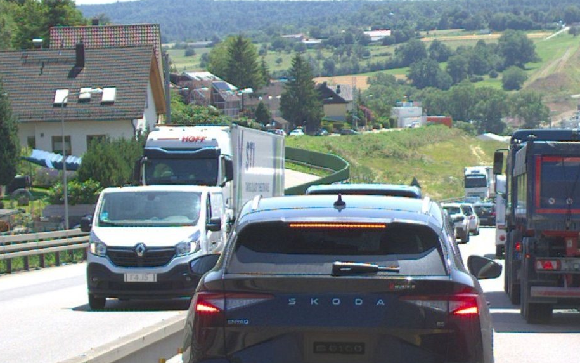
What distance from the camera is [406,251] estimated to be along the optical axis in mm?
11922

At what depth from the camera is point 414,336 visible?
11.7 metres

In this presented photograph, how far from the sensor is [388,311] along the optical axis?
11768 mm

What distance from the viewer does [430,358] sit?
1176 centimetres

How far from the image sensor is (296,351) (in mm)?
11737

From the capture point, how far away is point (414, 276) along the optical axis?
11.8 meters

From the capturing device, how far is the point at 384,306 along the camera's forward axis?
11.8m

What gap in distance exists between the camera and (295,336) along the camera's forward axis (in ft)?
38.6

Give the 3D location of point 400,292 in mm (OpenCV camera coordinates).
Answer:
(596, 593, 11711)

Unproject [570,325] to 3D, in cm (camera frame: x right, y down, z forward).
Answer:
(374, 191, 2889)

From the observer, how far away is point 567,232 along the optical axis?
93.4ft
